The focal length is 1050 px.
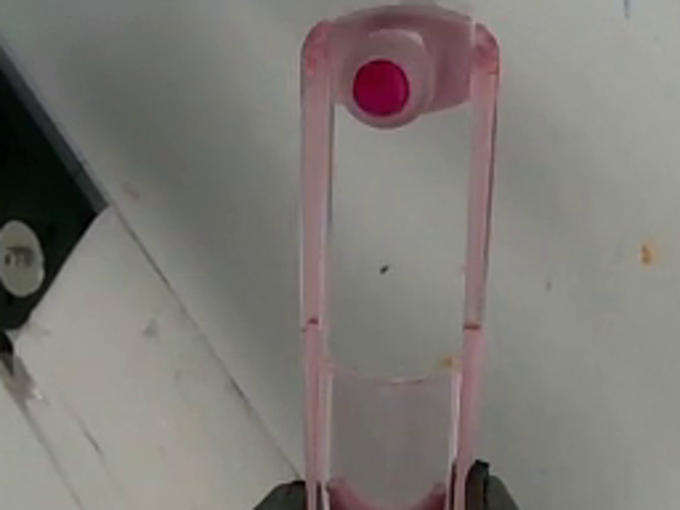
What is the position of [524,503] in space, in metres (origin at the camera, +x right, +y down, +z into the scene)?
(0.054, 0.072, 0.298)

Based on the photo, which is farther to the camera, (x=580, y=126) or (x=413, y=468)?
(x=580, y=126)

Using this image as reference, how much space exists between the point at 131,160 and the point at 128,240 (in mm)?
29

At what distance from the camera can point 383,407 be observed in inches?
5.71

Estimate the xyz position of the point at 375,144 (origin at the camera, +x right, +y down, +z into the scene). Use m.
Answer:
(0.011, -0.033, 0.326)

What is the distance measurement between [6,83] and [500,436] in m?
0.248

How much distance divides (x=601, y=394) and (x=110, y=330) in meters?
0.204

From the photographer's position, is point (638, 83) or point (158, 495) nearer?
point (638, 83)

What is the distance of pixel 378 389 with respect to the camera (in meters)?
0.145

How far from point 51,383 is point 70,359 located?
18 mm

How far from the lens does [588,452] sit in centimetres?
28.4

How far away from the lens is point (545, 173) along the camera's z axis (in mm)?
289

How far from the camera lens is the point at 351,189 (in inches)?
13.08

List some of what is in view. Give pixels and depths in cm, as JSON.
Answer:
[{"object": "translucent pink marker", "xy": [389, 421], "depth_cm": 14.5}]

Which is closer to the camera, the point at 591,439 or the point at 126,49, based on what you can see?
the point at 591,439

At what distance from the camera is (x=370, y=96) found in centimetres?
14.2

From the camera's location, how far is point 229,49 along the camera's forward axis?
36.1cm

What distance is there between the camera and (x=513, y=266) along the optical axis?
0.297 meters
